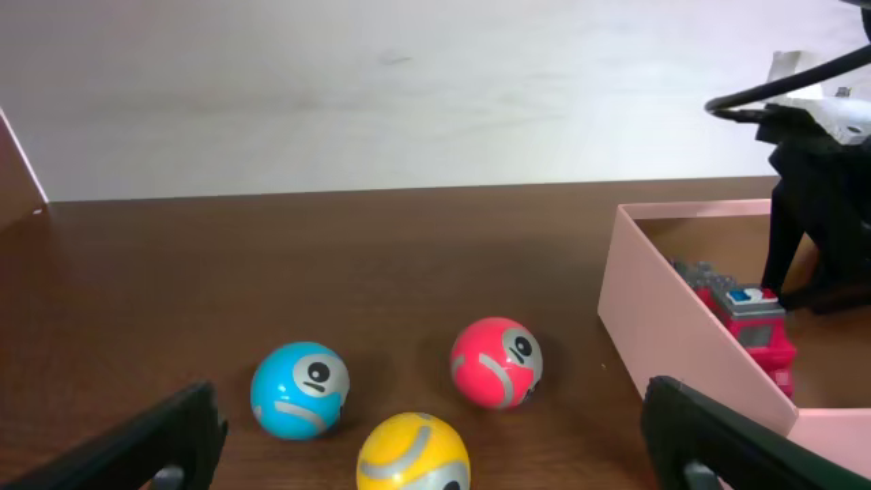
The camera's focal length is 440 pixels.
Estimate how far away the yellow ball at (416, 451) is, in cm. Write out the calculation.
Actual span ≈ 5.3 cm
Edges: (361, 451), (466, 451)
Apparent span = 466 - 361 = 105 px
Distance = focal length · actual span / apparent span = 440 · 5.3 / 105 = 22.2 cm
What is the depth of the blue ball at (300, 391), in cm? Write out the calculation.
Actual span ≈ 5.5 cm
Edges: (300, 342), (300, 438)
Apparent span = 438 - 342 = 96 px
Distance = focal length · actual span / apparent span = 440 · 5.5 / 96 = 25.2 cm
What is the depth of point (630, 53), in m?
0.539
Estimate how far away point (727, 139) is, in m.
0.594
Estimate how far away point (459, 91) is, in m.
0.560
